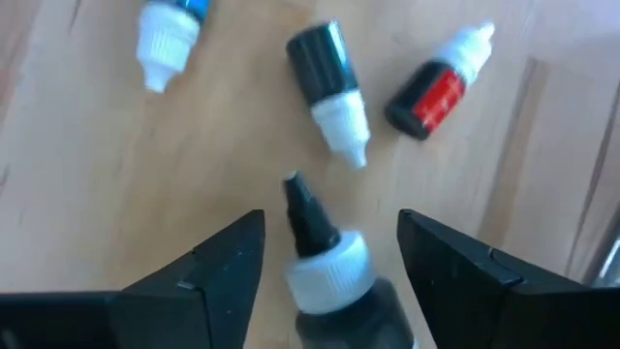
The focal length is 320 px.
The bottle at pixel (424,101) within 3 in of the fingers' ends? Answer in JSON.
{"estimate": true}
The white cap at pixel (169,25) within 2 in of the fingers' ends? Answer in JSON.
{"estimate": false}
